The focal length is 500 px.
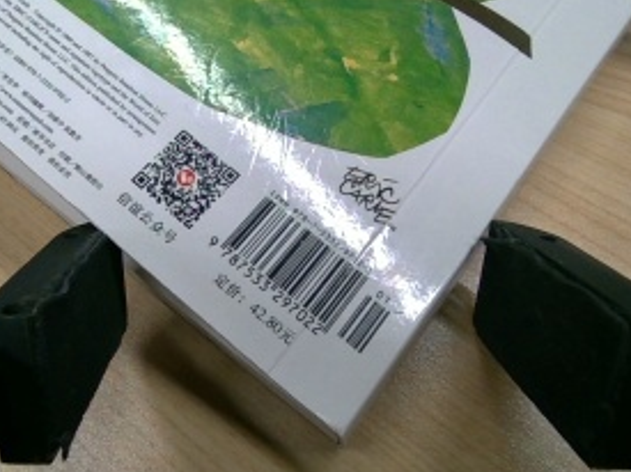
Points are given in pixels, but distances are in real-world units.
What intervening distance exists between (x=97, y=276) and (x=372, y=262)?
50 mm

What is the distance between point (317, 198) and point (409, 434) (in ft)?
0.16

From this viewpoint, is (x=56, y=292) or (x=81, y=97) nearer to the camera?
(x=56, y=292)

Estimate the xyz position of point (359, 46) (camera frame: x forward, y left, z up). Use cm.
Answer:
(11.2, -0.9, 4.2)

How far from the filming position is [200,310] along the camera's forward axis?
3.57 inches

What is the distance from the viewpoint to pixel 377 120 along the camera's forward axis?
0.11 meters

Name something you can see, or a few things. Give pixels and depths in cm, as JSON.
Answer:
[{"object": "barcode", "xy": [306, 269], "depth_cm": 9.5}]

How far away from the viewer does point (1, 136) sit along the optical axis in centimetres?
9.6

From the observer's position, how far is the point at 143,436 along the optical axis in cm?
9.7

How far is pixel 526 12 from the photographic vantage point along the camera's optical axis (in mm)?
121

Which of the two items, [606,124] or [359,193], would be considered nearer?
[359,193]

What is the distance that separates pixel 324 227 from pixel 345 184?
0.01 m

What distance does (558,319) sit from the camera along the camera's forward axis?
0.07 meters

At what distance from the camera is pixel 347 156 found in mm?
103

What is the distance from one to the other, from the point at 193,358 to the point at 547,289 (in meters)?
0.07

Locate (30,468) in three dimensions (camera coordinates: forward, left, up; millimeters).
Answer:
(94, 57, -47)

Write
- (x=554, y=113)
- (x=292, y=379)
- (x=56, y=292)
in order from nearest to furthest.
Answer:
1. (x=56, y=292)
2. (x=292, y=379)
3. (x=554, y=113)

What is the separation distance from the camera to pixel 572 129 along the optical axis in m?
0.13
